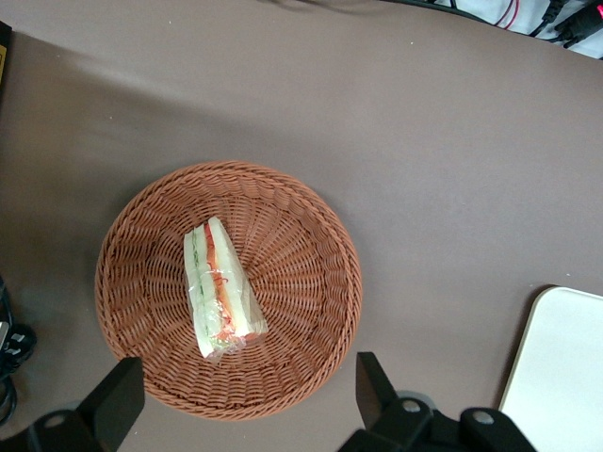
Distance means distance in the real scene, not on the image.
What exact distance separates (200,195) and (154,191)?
0.172 feet

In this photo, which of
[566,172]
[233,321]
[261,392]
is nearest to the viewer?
[233,321]

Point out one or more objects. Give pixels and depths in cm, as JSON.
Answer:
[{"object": "round reddish-brown basket", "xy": [293, 282], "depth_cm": 44.4}, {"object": "sandwich", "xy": [220, 293], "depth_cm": 35.6}, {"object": "beige tray", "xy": [565, 378], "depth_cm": 48.2}]

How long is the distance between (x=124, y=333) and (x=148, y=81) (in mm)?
295

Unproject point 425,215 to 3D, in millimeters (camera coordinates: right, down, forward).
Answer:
(152, -20, 458)

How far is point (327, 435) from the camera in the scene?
0.478 m

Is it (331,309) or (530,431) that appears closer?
(331,309)

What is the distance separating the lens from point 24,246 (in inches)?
17.28

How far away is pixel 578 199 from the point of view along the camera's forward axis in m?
0.464

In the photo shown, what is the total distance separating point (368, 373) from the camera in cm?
12.6

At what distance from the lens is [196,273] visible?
0.378m

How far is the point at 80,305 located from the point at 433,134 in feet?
1.591

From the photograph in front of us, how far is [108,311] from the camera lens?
399 mm

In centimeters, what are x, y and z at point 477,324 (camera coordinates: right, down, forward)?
(22.5, 12.2, 47.4)

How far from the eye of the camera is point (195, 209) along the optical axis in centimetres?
43.3

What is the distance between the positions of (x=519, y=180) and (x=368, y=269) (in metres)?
0.222

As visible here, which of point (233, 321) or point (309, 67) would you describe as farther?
point (309, 67)

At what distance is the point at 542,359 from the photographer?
0.479 m
